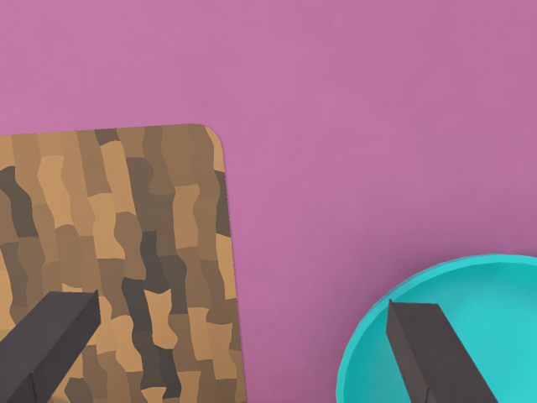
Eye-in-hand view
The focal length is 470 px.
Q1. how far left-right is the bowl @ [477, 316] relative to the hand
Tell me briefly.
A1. From here, 9.7 centimetres to the right.

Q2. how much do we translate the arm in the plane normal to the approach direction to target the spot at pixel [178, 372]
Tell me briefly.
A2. I'd say 3.7 centimetres to the left and 7.3 centimetres down.

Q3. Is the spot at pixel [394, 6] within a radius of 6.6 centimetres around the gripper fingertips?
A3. No

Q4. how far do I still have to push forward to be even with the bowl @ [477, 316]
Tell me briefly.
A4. Roughly 6.6 centimetres ahead of the tips.

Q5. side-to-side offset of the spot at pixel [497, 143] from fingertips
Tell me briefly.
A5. About 9.7 centimetres to the right.

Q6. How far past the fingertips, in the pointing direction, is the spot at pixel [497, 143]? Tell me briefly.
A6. 7.0 centimetres more.

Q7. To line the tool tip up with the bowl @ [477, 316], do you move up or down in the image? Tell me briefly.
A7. Down.

